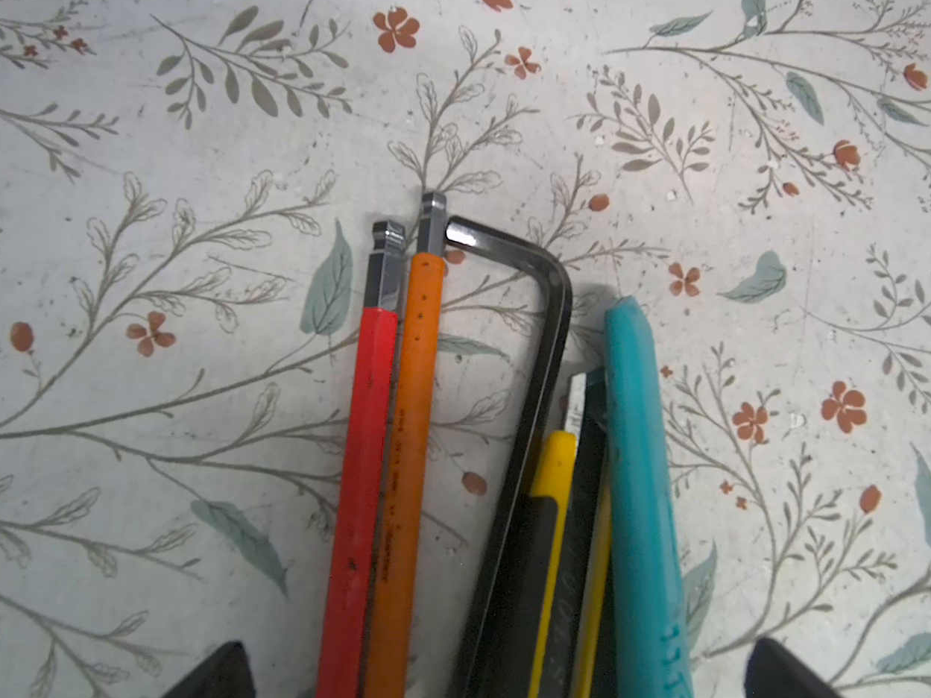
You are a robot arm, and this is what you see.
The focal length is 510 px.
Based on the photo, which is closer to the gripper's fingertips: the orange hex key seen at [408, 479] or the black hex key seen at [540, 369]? orange hex key
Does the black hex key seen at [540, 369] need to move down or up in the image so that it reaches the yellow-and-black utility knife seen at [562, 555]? down
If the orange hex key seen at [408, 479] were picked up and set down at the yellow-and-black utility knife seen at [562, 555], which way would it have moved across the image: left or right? right
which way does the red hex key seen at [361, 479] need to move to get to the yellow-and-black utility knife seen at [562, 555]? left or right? right
